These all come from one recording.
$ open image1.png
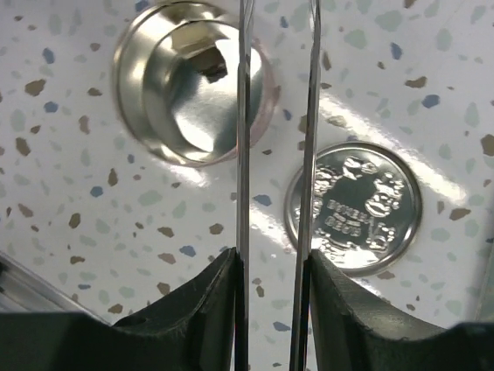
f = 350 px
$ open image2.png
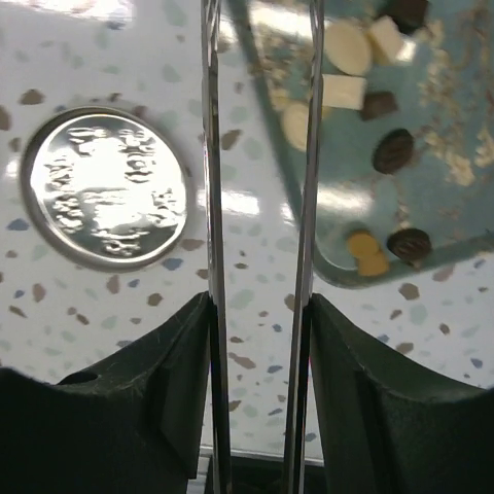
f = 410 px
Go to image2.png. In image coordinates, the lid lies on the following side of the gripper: left.
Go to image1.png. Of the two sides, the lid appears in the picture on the right.
